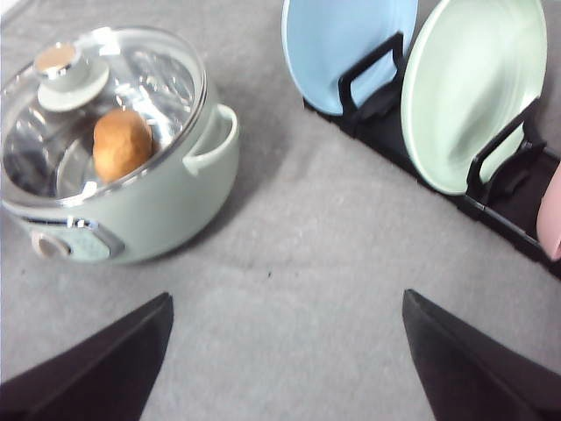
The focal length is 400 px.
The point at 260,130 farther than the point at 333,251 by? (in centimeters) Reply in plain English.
About 11.2 centimetres further away.

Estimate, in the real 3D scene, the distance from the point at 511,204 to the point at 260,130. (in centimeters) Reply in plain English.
Straight line: 31.4 centimetres.

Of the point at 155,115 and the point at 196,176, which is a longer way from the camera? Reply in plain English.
The point at 155,115 is farther.

